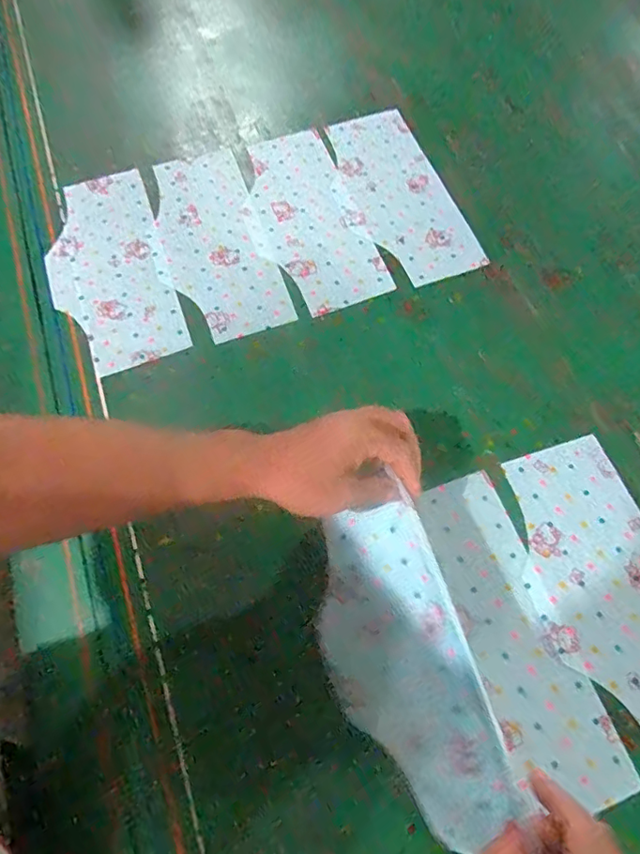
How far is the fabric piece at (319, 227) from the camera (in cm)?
65.2
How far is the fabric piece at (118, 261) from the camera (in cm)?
62.6
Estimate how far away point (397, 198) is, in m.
0.66
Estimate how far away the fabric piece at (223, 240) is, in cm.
63.9
